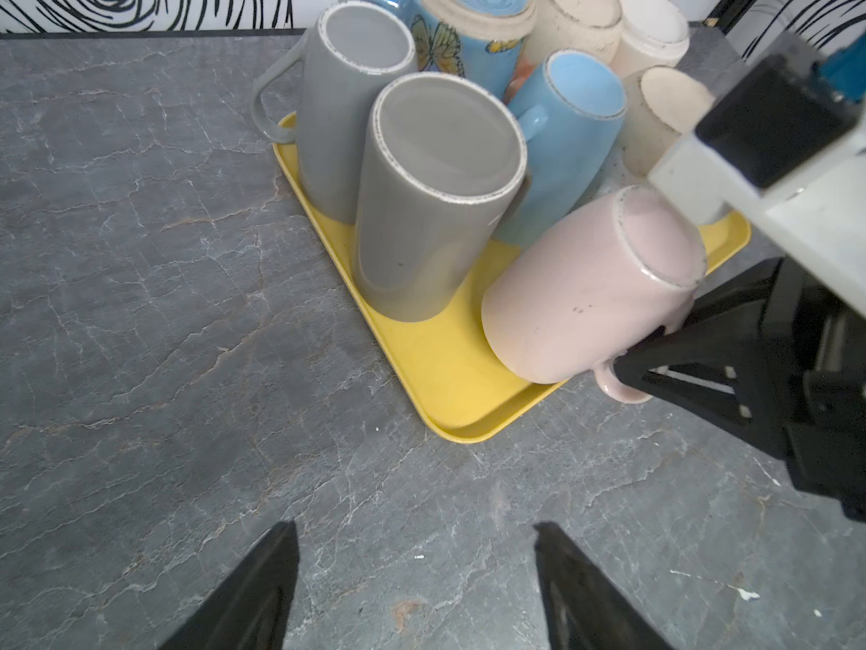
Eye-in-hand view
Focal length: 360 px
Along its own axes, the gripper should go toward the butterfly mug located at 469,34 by 3.3 cm to the right and 13.5 cm up.
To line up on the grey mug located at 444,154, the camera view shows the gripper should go up.
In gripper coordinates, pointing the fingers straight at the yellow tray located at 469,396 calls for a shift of 3.8 cm to the right and 6.0 cm down.
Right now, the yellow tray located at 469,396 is 15.7 cm from the gripper tips.
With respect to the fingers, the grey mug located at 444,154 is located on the right.
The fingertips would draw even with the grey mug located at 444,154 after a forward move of 12.0 cm.
